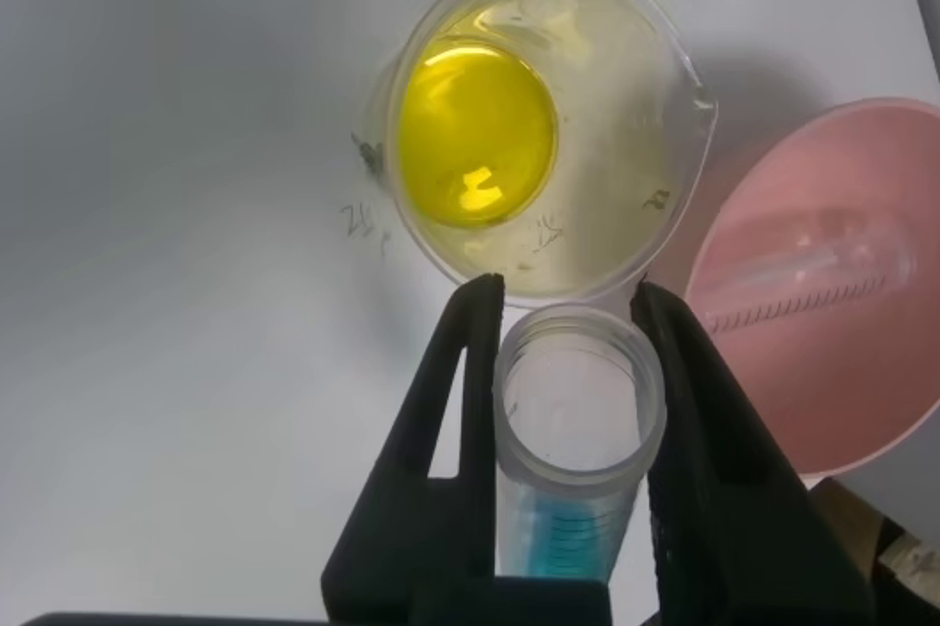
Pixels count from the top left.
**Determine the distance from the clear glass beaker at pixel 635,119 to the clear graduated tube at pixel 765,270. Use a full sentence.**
The clear graduated tube at pixel 765,270 lies at a distance from the clear glass beaker at pixel 635,119 of about 9.0 cm.

